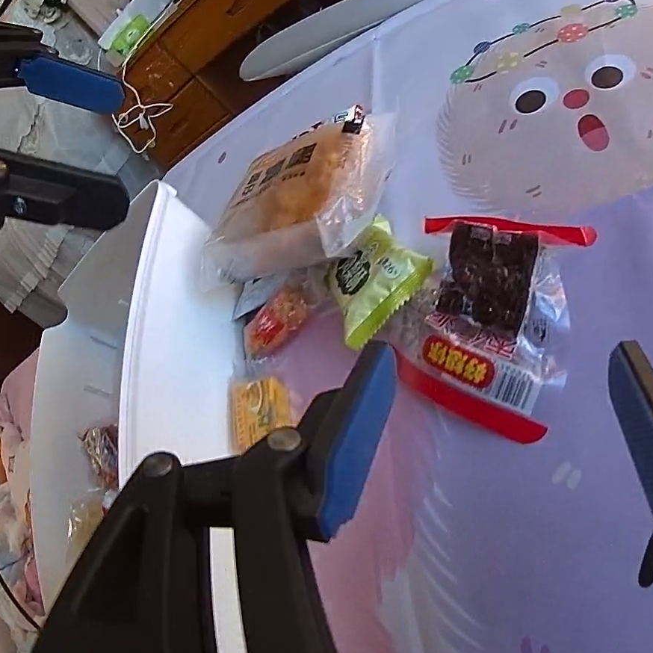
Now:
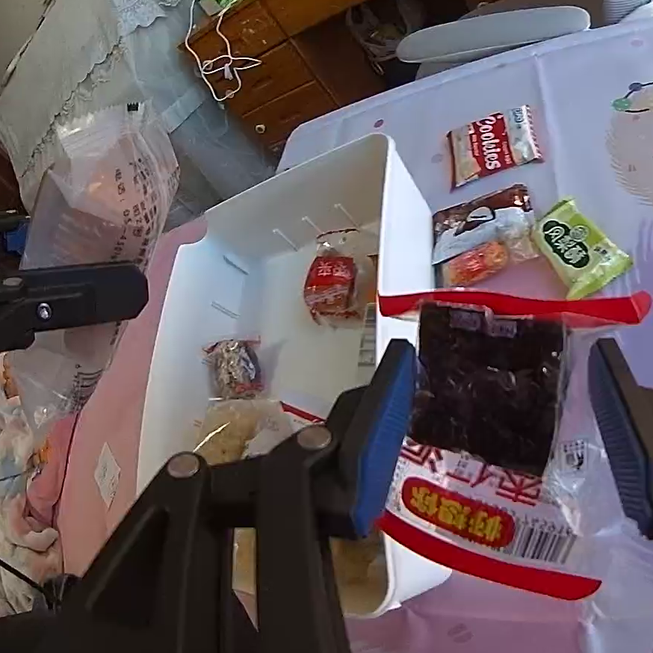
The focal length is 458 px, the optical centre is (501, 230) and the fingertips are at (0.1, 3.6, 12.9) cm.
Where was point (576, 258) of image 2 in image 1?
[356, 282]
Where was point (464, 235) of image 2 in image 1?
[260, 283]
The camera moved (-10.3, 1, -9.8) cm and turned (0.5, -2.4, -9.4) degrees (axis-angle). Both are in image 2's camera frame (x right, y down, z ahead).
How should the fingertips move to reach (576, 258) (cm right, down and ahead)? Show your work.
Same point in image 1: (356, 282)
Lens distortion: small
With the camera's turn undone = (356, 282) rotated by (-0.5, 2.4, 9.4) degrees = (370, 263)
Shift in x = 370 − 576 = -206 px
Pixels from centre = 370 − 501 = -131 px
Depth = (focal length × move right − pixels from centre × move ahead) ÷ shift = (458 × (-10.3) − (-131) × (-9.8)) ÷ (-206) = (-4717.4 − 1283.8) ÷ (-206) = -6001.2 ÷ (-206) = 29.1 cm
Right of the camera = (x − centre x) × depth ÷ focal length = (576 − 501) × 29.1 ÷ 458 = 4.8 cm
Down from the camera = (y − centre y) × depth ÷ focal length = (258 − 230) × 29.1 ÷ 458 = 1.8 cm
Offset = (right, down, depth) − fingertips = (4.8, 1.8, 29.1) − (0.1, 3.6, 12.9) = (4.7, -1.8, 16.2) cm
Between the fingers? no
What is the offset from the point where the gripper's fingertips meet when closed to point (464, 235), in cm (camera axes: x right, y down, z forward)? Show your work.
Same point in image 1: (260, 283)
Lens distortion: too large to triangulate
Estimated depth ≈ 34.0 cm
Right of the camera = (x − centre x) × depth ÷ focal length = (464 − 501) × 34.0 ÷ 458 = -2.7 cm
Down from the camera = (y − centre y) × depth ÷ focal length = (235 − 230) × 34.0 ÷ 458 = 0.4 cm
Offset = (right, down, depth) − fingertips = (-2.7, 0.4, 34.0) − (0.1, 3.6, 12.9) = (-2.8, -3.2, 21.1) cm
Between the fingers? no
